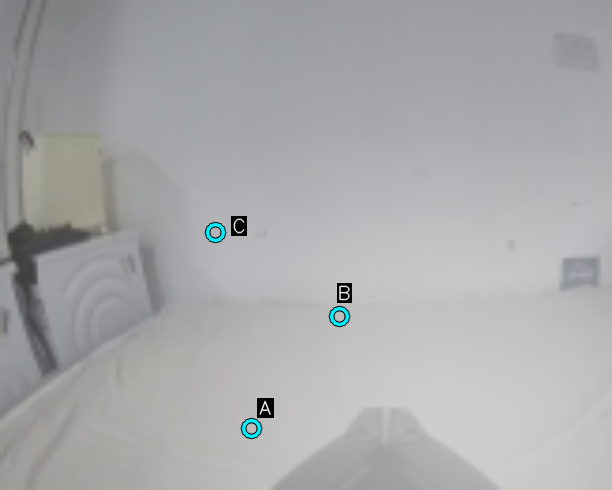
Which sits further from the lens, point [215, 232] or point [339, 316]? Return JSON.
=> {"answer": "point [215, 232]"}
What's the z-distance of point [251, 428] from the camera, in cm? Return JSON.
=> {"answer_cm": 51.3}
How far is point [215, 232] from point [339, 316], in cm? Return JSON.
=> {"answer_cm": 70.1}
